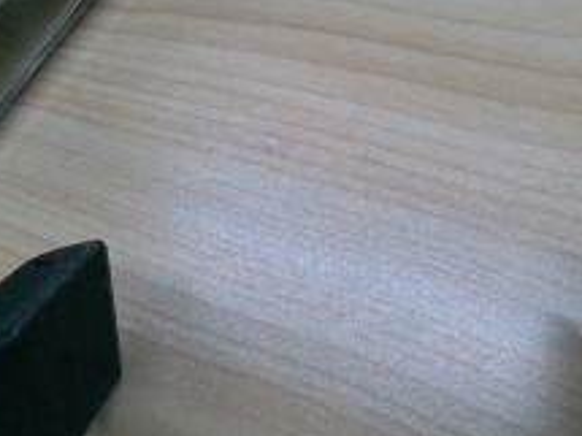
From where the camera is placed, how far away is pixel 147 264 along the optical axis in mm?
111

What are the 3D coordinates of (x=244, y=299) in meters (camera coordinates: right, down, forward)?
(-0.008, 0.015, 0.107)

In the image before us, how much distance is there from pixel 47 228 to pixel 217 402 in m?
0.049

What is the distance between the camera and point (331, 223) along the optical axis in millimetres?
114

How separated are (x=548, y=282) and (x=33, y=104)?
0.370 feet

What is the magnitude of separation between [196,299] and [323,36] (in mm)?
69

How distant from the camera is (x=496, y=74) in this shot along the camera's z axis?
13.1 centimetres

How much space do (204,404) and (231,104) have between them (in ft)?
0.212

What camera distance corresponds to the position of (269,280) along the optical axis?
10.8cm

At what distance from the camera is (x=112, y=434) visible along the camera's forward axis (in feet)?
0.315

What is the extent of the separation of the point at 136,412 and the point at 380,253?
0.051 metres

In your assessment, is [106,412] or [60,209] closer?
[106,412]

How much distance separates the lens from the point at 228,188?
0.390 feet

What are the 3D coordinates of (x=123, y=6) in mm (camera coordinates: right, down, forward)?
(-40, -51, 147)

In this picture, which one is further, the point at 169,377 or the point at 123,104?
the point at 123,104

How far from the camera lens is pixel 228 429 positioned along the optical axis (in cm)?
9.5

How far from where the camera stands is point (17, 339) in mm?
65

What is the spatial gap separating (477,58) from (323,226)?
0.056 metres

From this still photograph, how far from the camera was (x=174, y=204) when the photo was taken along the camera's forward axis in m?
0.118

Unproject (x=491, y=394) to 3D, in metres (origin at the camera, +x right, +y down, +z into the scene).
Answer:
(0.034, 0.030, 0.096)

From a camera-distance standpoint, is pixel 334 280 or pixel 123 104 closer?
pixel 334 280
